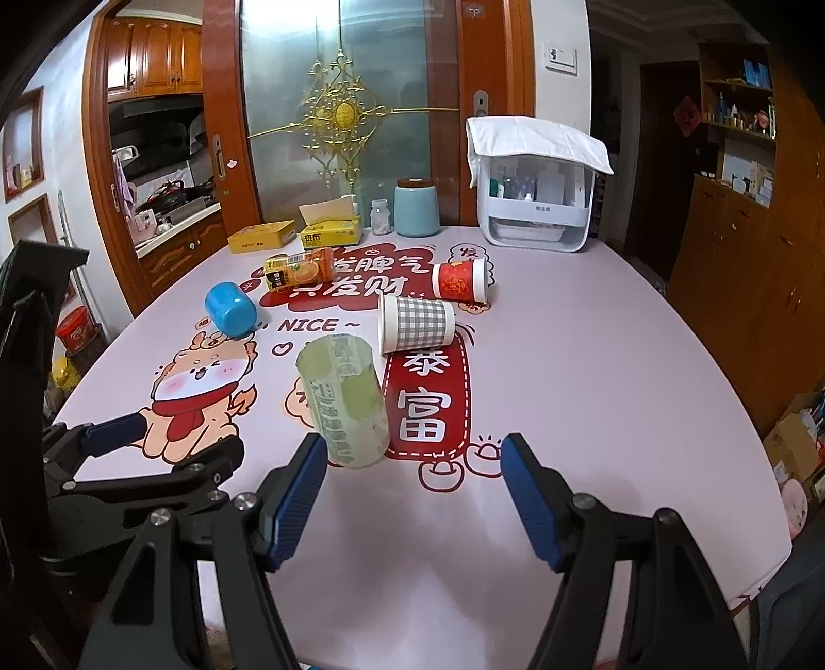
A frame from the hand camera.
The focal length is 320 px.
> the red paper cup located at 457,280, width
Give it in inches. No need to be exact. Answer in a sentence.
The real width of the red paper cup located at 457,280 is roughly 3 in.
